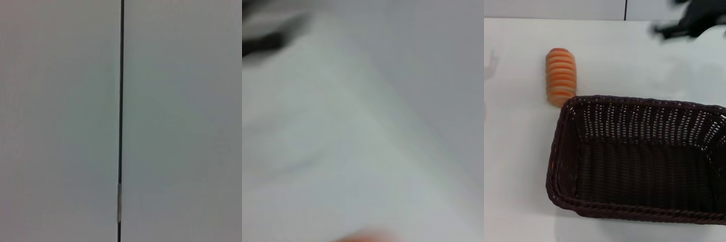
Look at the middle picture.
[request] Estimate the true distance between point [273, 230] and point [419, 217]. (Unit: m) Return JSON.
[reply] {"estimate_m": 0.154}
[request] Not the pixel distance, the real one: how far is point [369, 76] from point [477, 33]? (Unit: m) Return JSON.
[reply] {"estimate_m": 0.207}
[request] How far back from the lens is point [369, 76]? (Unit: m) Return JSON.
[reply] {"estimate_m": 0.680}
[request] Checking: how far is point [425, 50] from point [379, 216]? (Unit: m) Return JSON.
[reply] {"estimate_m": 0.184}
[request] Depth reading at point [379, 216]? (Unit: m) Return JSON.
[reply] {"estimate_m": 0.571}
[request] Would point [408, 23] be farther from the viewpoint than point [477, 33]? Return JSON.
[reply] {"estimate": true}
